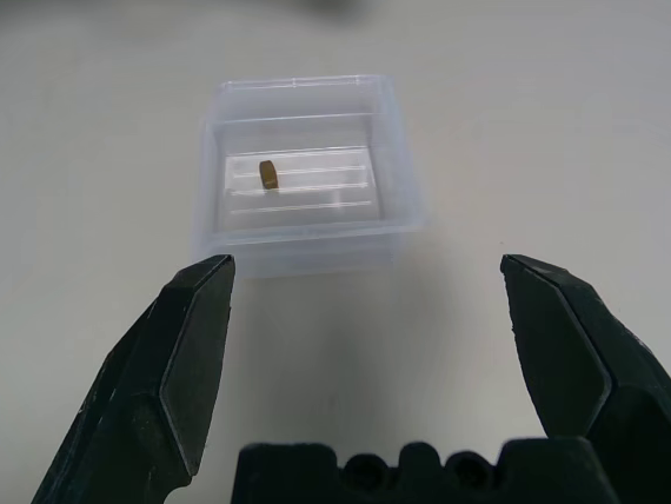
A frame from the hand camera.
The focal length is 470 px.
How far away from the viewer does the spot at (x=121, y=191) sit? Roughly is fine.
Roughly 26 cm.
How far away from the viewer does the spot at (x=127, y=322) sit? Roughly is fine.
Roughly 22 cm.
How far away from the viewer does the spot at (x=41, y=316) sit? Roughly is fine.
Roughly 22 cm.
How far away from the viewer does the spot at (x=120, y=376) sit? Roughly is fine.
Roughly 8 cm.
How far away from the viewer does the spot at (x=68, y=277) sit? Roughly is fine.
Roughly 23 cm.
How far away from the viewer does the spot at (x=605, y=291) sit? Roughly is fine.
Roughly 23 cm.
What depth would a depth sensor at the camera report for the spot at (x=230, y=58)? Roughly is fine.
32 cm.
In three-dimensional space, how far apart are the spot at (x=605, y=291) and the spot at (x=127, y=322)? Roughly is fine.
roughly 23 cm
